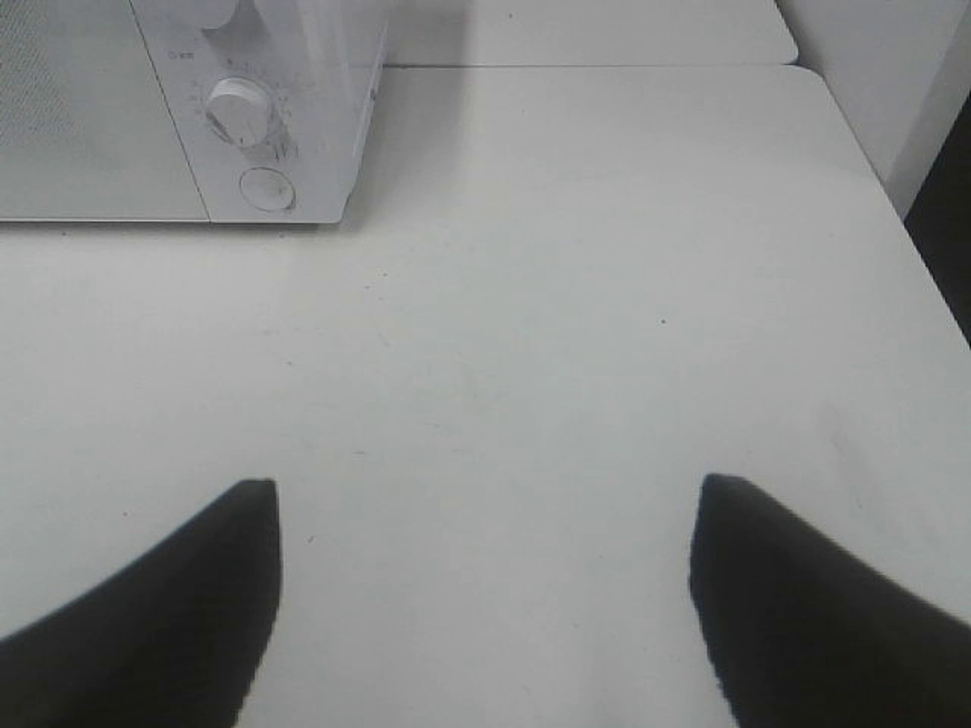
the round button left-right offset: Left by 13.6 cm
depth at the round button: 51.2 cm
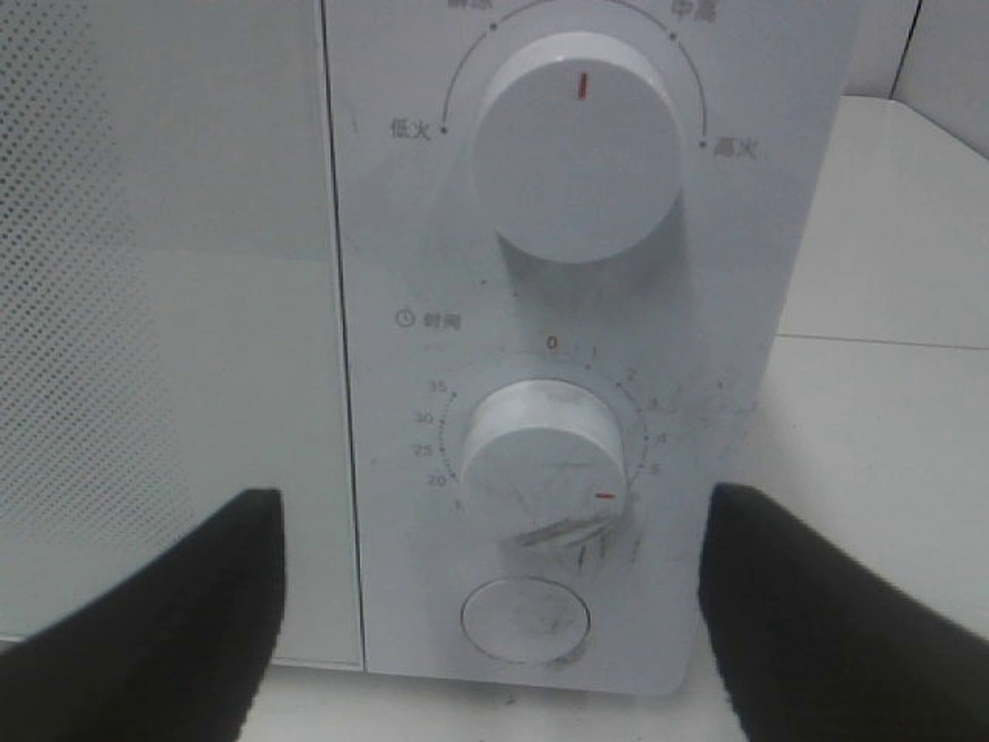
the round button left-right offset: Right by 1.0 cm
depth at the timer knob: 16.6 cm
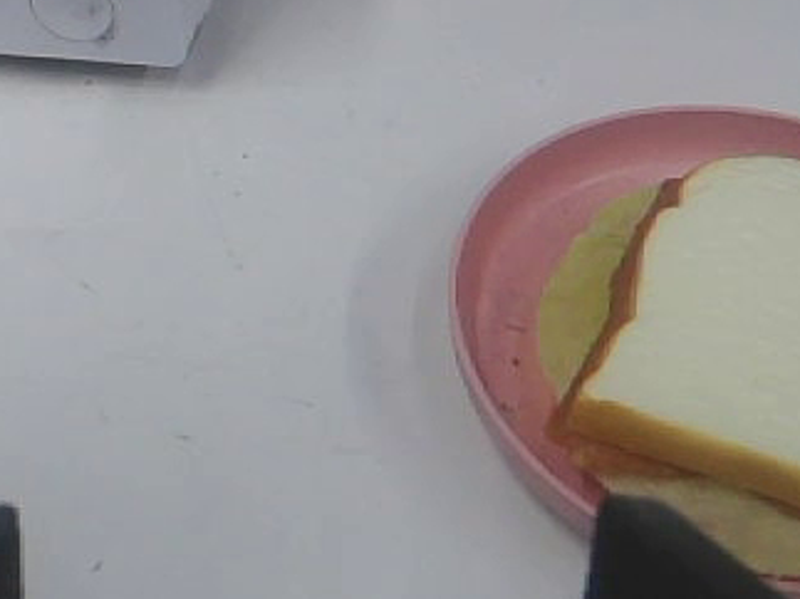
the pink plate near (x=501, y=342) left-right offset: Right by 8.0 cm
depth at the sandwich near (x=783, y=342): 39.0 cm
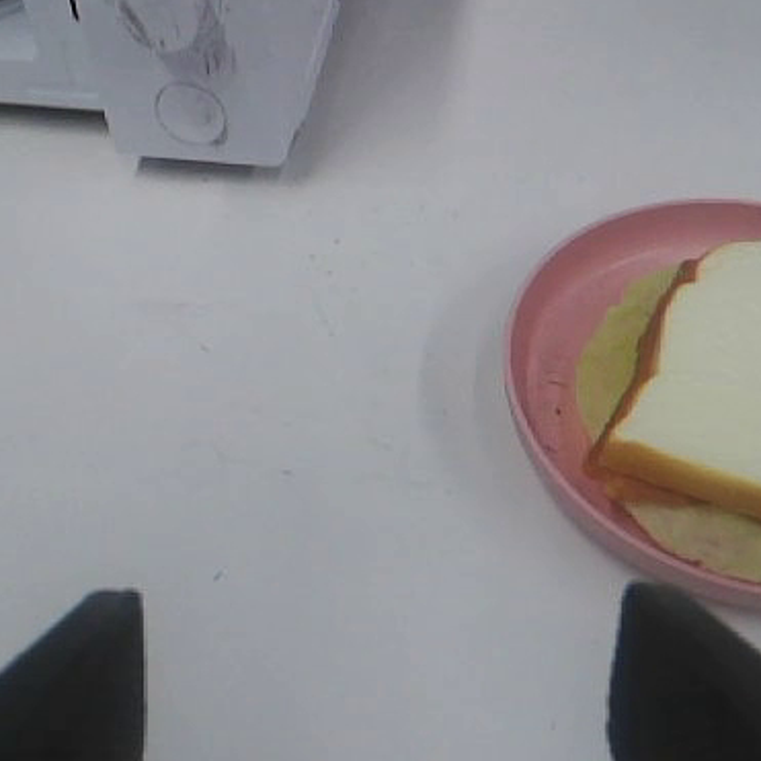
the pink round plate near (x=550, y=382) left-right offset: Right by 8.6 cm
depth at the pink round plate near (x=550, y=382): 46.2 cm
